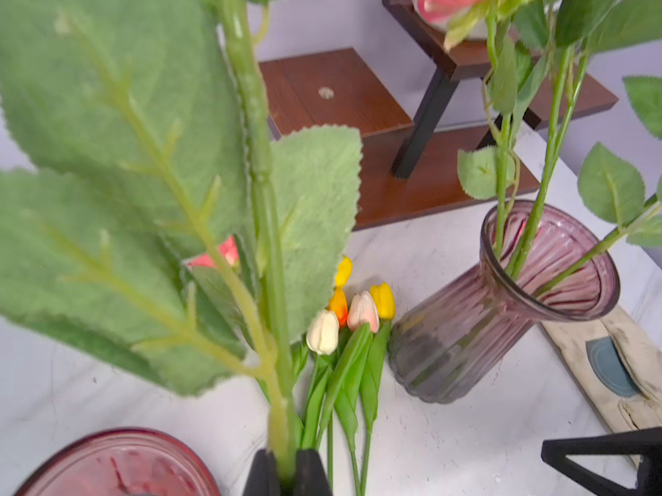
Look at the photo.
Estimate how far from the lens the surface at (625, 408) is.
Roughly 45.1 centimeters
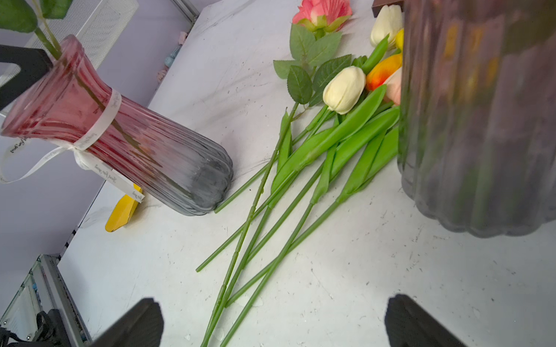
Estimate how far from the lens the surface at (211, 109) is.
Roughly 45.5 centimeters
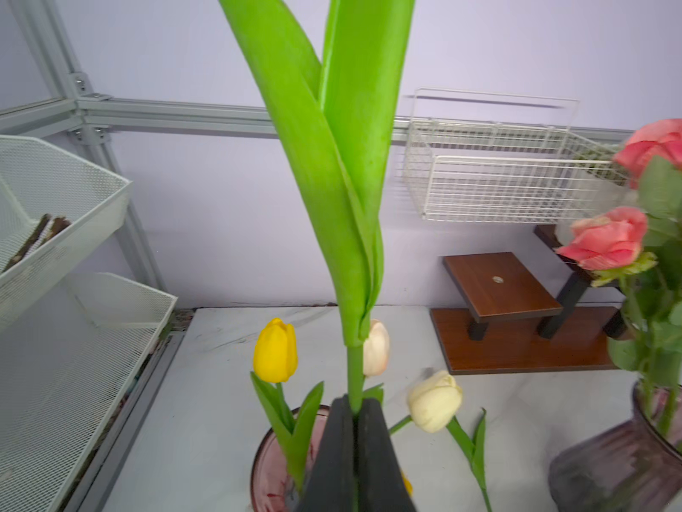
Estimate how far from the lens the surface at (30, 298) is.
Roughly 26.7 centimeters
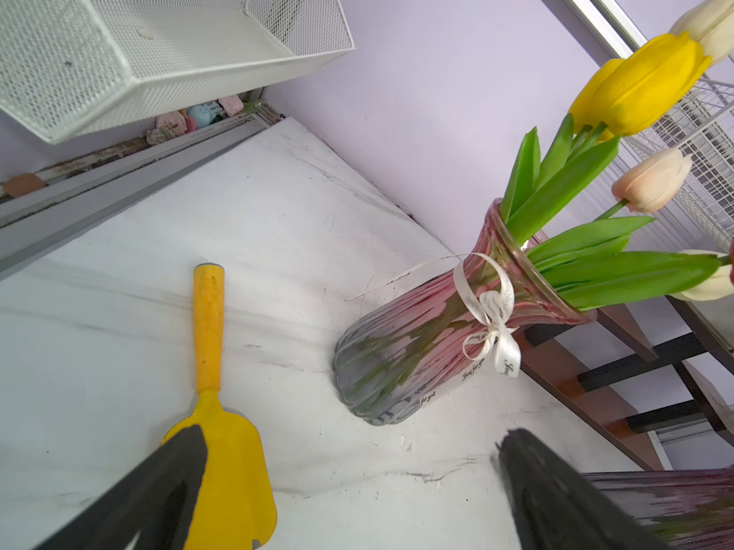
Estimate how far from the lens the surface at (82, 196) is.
Roughly 28.1 centimeters
